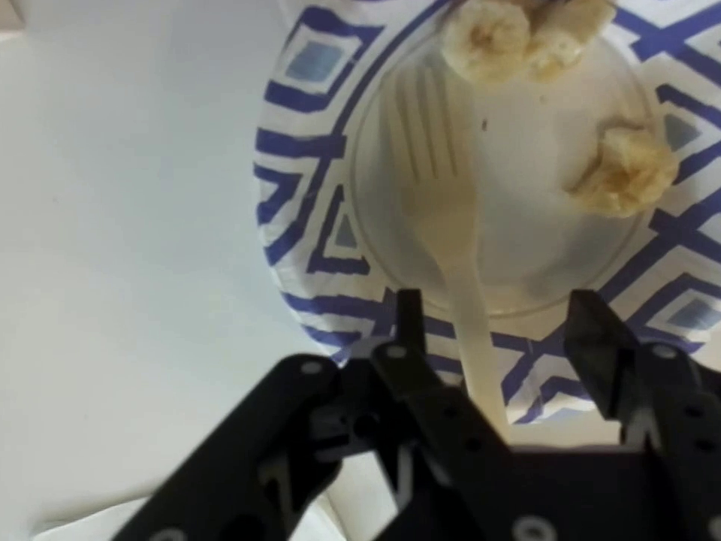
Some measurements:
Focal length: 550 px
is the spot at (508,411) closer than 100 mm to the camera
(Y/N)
N
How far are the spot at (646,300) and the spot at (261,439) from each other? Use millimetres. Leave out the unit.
133
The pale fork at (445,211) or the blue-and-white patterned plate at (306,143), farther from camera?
pale fork
